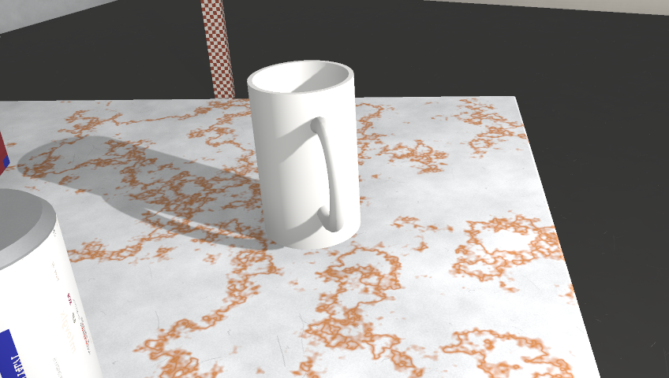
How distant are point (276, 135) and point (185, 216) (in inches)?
4.75

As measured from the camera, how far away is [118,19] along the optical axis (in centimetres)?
388.1

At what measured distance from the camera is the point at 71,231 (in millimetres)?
475

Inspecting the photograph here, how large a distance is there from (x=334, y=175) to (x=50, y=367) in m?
0.175

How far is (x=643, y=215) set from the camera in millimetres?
1635

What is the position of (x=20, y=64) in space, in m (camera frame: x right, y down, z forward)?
(-1.470, -0.586, 3.158)

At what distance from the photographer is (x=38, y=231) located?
258 millimetres

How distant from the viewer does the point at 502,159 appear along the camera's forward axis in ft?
1.763

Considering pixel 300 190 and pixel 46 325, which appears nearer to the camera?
pixel 46 325

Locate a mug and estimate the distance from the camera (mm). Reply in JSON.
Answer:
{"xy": [302, 152], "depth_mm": 404}

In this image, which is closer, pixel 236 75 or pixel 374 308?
pixel 374 308

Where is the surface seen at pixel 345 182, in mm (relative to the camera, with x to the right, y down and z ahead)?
(6, -4, 379)

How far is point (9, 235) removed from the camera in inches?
9.98

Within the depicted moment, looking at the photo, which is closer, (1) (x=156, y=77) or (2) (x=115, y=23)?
(1) (x=156, y=77)

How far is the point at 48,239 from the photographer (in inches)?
10.26

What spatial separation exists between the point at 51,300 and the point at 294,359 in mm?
129

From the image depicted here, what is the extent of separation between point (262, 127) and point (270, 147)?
0.042 ft

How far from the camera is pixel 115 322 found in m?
0.380
